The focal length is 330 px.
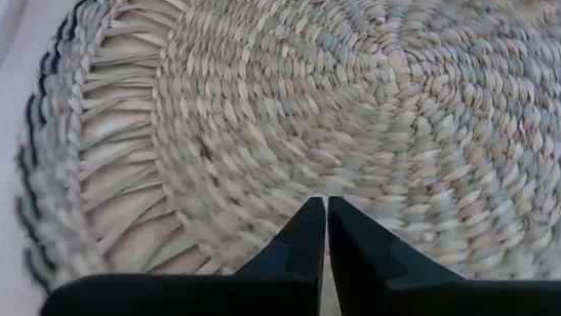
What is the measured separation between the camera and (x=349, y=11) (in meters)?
0.19

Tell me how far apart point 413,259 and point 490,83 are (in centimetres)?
14.4

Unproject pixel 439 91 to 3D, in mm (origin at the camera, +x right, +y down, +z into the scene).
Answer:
(83, -34, 168)

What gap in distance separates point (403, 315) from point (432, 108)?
140 millimetres

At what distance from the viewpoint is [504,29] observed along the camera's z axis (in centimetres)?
17.8

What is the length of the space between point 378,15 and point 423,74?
4.6 centimetres

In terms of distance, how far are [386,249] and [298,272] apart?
0.02m

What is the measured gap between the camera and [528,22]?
179 mm

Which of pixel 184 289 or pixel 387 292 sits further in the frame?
pixel 387 292

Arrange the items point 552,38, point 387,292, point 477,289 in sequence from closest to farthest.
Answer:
point 477,289 < point 387,292 < point 552,38

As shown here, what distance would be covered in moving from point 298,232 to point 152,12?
0.18 meters

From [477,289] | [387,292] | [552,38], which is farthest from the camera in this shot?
[552,38]

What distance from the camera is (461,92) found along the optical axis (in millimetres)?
167

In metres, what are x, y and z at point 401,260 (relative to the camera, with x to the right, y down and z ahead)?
(0.024, 0.020, 0.063)

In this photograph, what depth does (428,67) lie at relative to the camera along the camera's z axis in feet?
0.57

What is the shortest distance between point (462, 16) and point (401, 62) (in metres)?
0.05

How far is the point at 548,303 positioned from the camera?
3.3 cm

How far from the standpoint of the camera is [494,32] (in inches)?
6.98

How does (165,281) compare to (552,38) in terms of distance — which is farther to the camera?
(552,38)

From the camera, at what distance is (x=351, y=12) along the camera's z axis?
0.19m

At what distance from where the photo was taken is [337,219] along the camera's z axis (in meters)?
0.09

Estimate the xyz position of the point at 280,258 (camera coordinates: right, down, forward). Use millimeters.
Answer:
(0, 20, 65)
